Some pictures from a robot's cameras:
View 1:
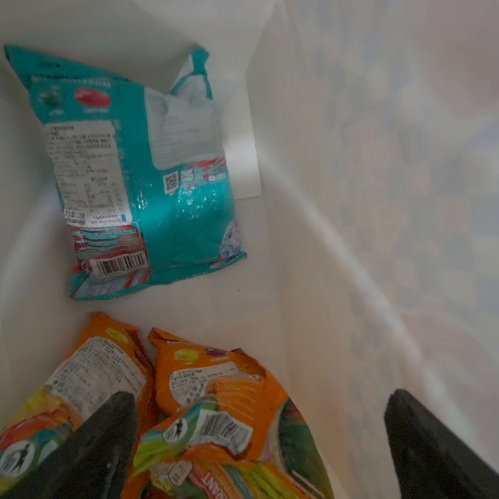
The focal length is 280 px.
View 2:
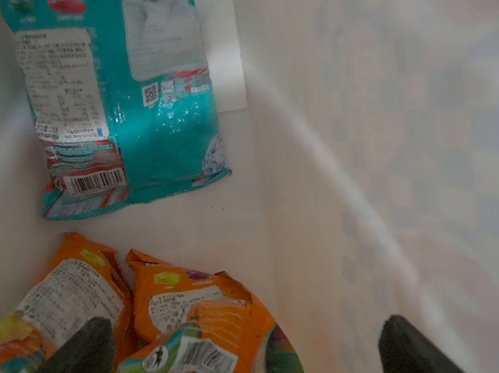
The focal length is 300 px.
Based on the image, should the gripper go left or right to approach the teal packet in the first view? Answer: Left
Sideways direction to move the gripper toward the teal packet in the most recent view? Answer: Left
